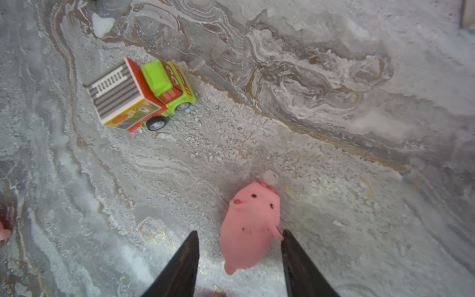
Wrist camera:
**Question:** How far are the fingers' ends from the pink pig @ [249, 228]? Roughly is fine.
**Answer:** ~0.01 meters

